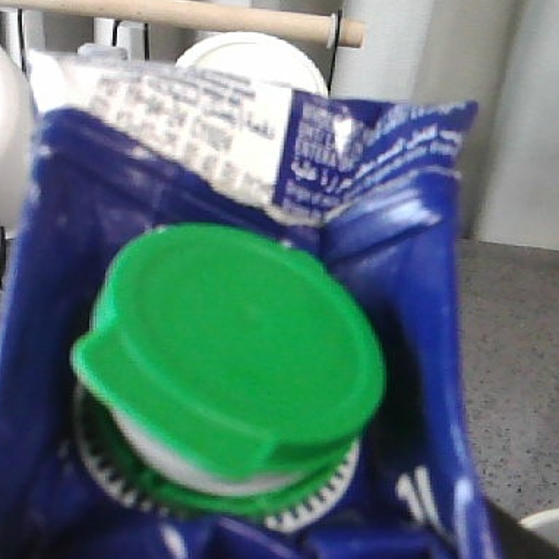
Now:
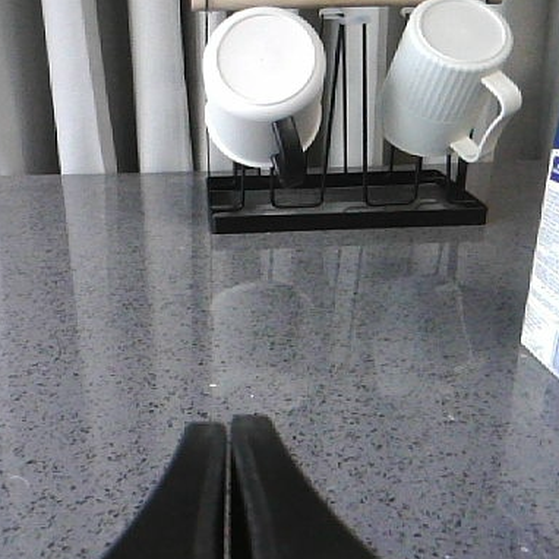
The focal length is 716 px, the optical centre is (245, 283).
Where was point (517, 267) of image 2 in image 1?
hidden
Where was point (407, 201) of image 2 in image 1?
hidden
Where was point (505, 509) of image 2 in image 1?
out of view
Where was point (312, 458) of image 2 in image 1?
out of view
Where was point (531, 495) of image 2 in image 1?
out of view
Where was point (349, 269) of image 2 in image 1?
hidden
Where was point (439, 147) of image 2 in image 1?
hidden
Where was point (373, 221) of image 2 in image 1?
hidden
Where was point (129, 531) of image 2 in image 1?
on the gripper
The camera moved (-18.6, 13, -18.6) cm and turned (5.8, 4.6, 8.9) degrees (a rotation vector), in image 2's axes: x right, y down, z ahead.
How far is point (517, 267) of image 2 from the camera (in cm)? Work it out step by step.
Same point in image 1: hidden, so can't triangulate
Depth ≈ 49.3 cm
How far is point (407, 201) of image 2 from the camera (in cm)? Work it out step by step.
Same point in image 1: hidden, so can't triangulate
Depth ≈ 61.6 cm
